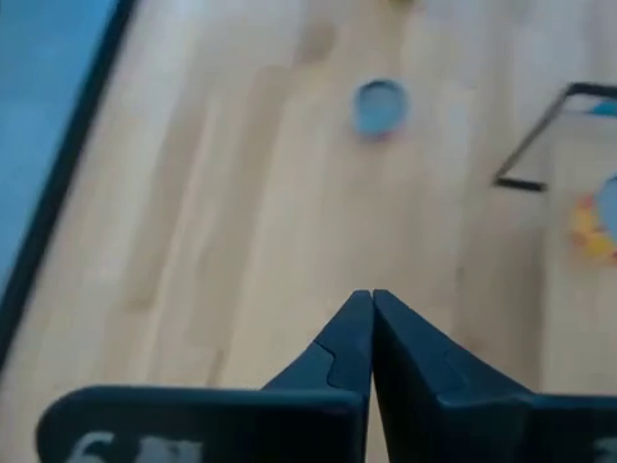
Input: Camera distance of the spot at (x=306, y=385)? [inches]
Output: 2.3 in
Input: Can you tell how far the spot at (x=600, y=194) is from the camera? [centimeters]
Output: 29.1 cm
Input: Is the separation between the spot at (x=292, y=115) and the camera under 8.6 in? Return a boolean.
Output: false
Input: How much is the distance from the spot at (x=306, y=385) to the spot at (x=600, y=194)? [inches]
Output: 12.6 in
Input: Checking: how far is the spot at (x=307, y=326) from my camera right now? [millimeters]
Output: 455 mm
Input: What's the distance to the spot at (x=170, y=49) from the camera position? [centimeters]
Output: 57.8 cm
